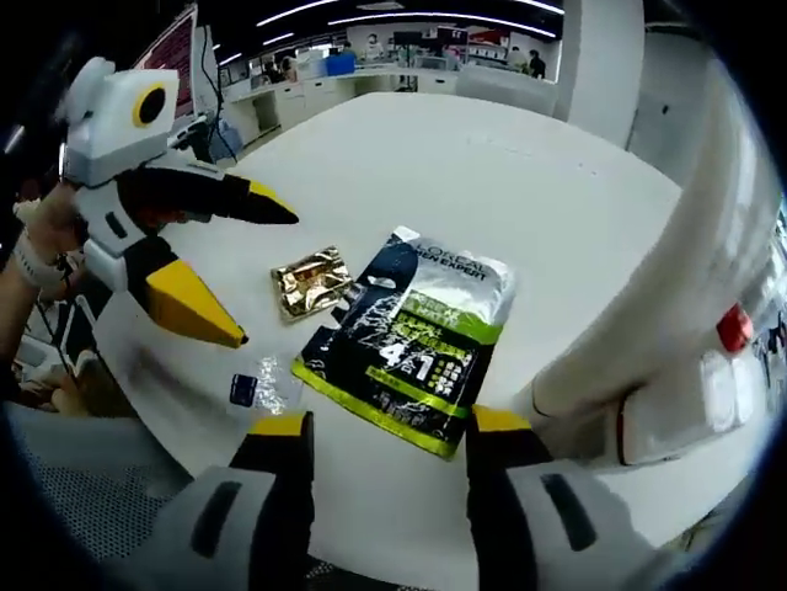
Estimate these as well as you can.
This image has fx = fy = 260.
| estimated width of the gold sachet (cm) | 6.3 |
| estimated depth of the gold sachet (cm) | 20.8 |
